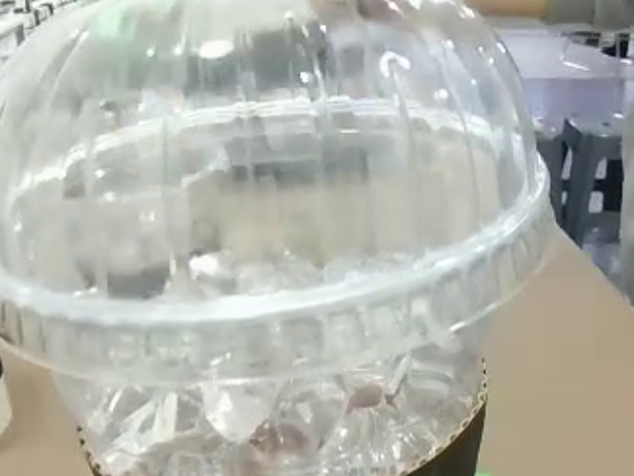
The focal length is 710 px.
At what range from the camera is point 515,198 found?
86 millimetres

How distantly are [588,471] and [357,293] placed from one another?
302 millimetres

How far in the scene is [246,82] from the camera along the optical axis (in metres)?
0.081

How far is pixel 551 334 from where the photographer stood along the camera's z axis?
0.434 meters

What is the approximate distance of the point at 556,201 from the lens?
2.312m

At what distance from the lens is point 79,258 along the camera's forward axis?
8.0 cm

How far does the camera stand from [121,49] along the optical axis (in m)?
0.083

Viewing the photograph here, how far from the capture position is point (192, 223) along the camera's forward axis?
79 mm

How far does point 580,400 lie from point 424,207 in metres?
0.336

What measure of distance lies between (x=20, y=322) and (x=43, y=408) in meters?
0.357

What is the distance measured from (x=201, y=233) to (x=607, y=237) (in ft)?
8.182

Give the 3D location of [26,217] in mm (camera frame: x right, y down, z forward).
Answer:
(-36, -3, 83)

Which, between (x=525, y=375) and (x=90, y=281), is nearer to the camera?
(x=90, y=281)

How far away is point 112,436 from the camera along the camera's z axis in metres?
0.090

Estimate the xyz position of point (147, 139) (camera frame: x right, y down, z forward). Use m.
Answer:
(-0.020, -0.012, 0.080)

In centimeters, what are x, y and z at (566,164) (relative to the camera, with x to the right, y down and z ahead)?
(84.4, -25.8, 229.0)

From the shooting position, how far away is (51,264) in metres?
0.081

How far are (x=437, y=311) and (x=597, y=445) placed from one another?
309 millimetres

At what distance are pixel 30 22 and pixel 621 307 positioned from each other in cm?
257.2

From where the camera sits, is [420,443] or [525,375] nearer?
[420,443]

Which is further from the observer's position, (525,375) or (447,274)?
(525,375)
